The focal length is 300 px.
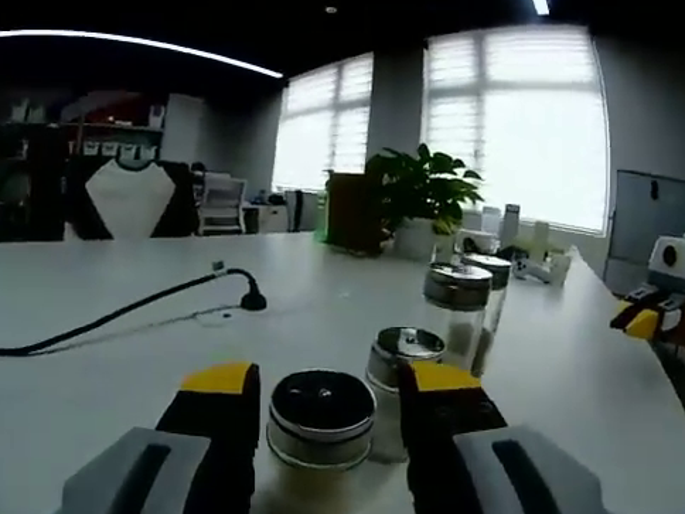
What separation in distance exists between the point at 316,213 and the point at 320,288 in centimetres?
126.2

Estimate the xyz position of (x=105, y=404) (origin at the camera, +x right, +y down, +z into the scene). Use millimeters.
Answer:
(-182, 121, 156)

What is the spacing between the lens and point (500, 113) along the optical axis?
208.1 centimetres

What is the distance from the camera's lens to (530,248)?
99.7 centimetres

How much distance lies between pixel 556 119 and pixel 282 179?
138.56 inches

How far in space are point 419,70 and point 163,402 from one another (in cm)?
317.2

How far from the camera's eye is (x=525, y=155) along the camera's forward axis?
1998 millimetres

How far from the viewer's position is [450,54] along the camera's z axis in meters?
2.266

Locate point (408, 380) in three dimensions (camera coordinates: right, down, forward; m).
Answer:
(0.022, 0.041, 0.092)

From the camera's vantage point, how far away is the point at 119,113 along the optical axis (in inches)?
129.23

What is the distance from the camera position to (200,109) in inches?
169.11

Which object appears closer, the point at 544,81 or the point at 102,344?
the point at 102,344

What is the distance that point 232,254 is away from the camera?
0.727 metres

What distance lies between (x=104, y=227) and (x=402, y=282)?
2.805ft

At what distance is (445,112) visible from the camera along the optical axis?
95.56 inches

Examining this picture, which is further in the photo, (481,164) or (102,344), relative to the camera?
(481,164)

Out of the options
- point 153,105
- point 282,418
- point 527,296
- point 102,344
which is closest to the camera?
point 282,418
